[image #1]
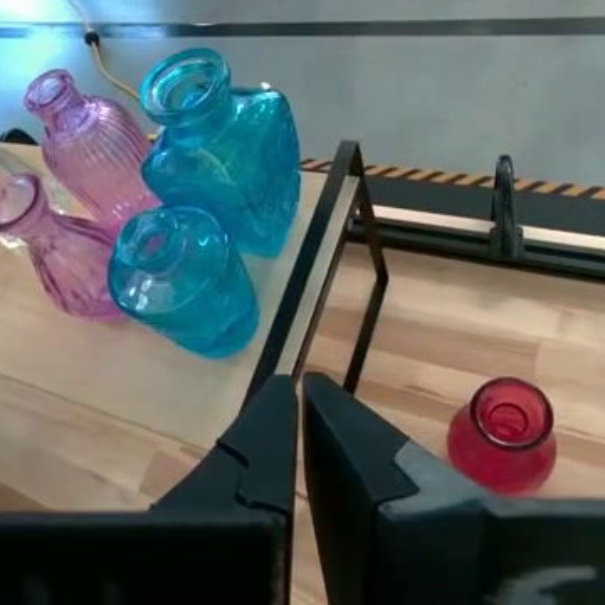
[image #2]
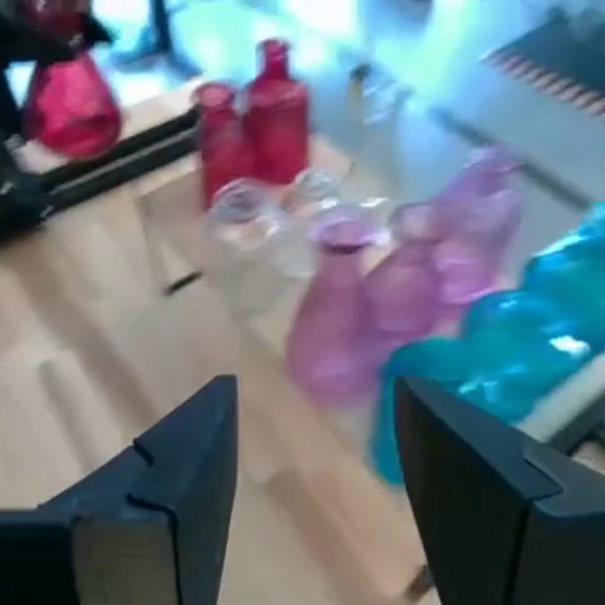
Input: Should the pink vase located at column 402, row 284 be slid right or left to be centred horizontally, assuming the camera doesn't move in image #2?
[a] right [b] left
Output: b
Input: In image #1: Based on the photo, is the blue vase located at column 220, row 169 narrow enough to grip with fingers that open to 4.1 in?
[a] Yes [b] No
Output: a
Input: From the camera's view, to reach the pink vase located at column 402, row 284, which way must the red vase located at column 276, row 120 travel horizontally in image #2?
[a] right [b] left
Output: a
